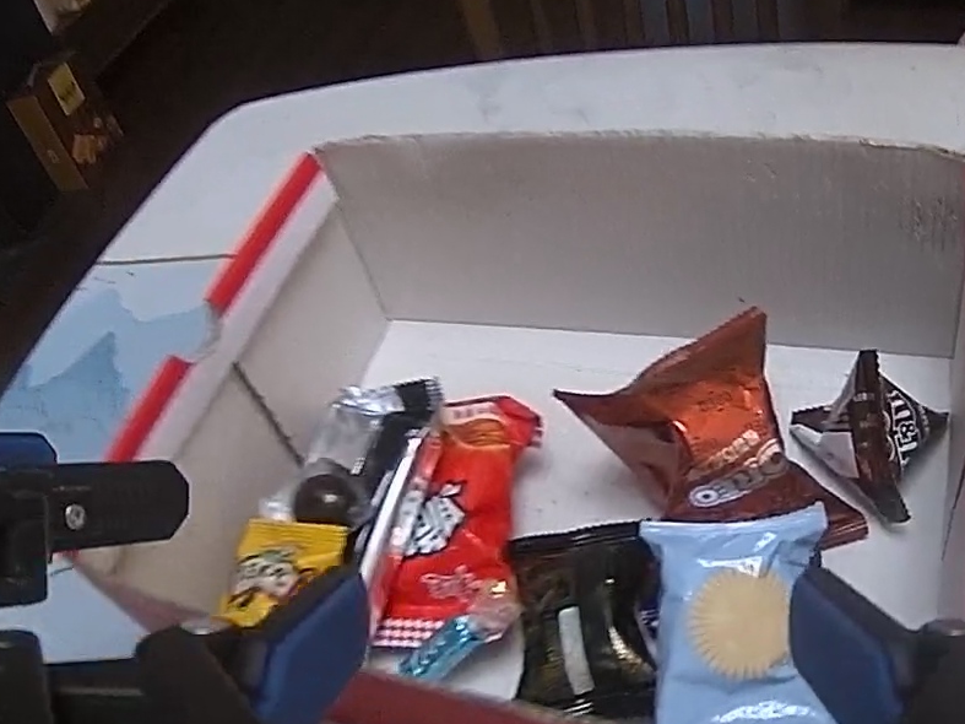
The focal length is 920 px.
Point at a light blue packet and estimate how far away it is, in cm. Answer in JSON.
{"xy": [737, 626], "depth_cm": 27.6}
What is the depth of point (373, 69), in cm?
224.2
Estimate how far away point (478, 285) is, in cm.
42.3
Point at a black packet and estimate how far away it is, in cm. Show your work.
Pixel: (585, 620)
Endpoints: (519, 627), (658, 621)
Size in pixels = sqrt((658 - 519)^2 + (627 - 621)^2) = 139 px
Actual size: about 4.9 cm
Depth = focal length * actual size / size in pixels = 920 * 4.9 / 139 = 32.4 cm
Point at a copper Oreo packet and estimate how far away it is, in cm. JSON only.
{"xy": [701, 420], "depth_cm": 30.5}
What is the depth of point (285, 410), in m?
0.376
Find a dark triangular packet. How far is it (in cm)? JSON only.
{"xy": [871, 437], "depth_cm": 32.1}
